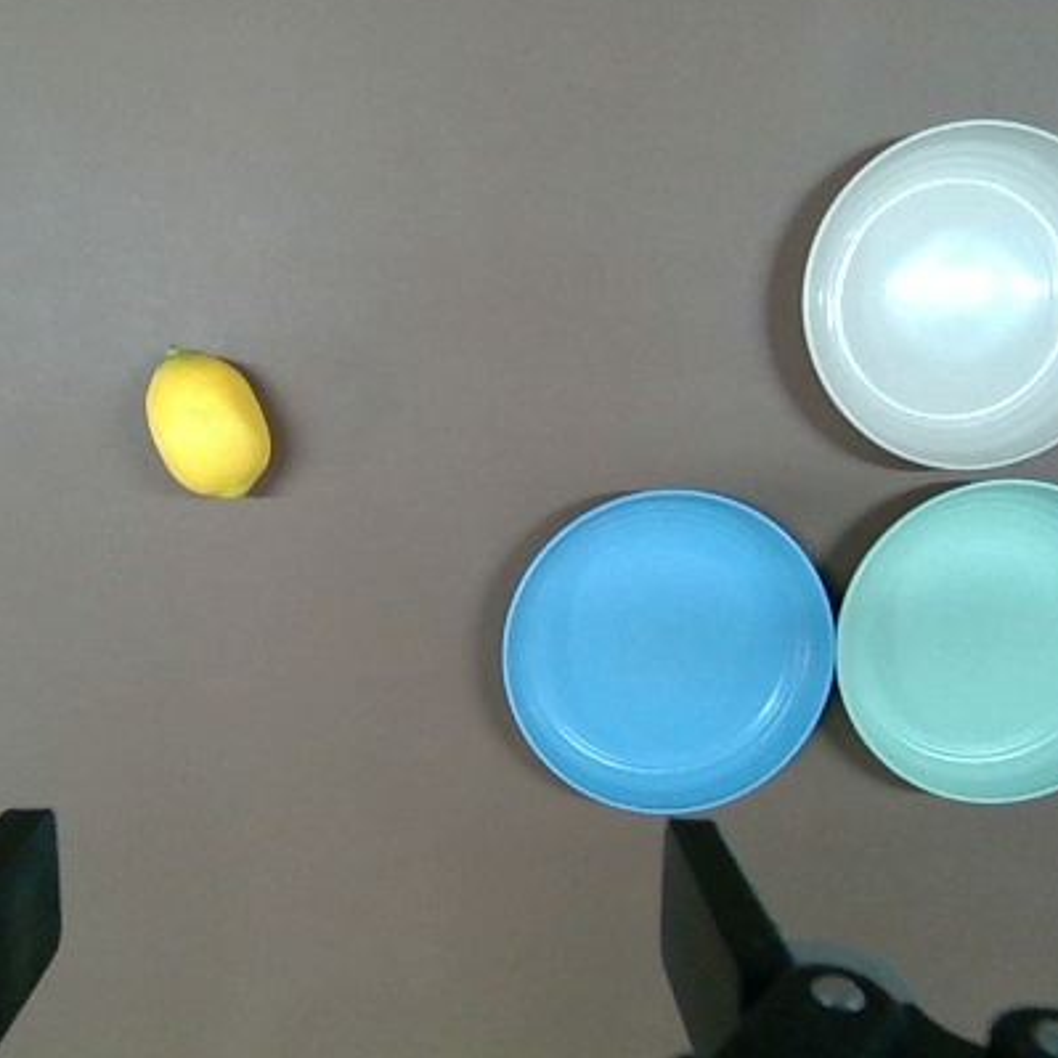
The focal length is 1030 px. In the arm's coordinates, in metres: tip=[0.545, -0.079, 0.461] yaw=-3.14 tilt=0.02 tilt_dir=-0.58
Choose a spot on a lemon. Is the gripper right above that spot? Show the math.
Lemon: pixel (210, 428)
Going straight down, the gripper lands at: (422, 523)
Offset right in the image ≈ -0.111 m
Offset up in the image ≈ 0.061 m
Image right, in the arm's axes = (cos(yaw), sin(yaw)) = (cos(-3.14), sin(-3.14)) = (-1.000, -0.002)
Image up, in the arm's axes = (-sin(yaw), cos(yaw)) = (0.002, -1.000)
Move = offset right × image right + offset up × image up = -0.111 × (-1.000, -0.002) + 0.061 × (0.002, -1.000) = (0.111, -0.061) m
Goal = tip + move = (0.545, -0.079) + (0.111, -0.061) = (0.656, -0.140) m
Distance to move = √(0.111² + (-0.061)²) = 0.127 m
Lined up (within 0.02 m)? 0.127 ≥ 0.02, so no
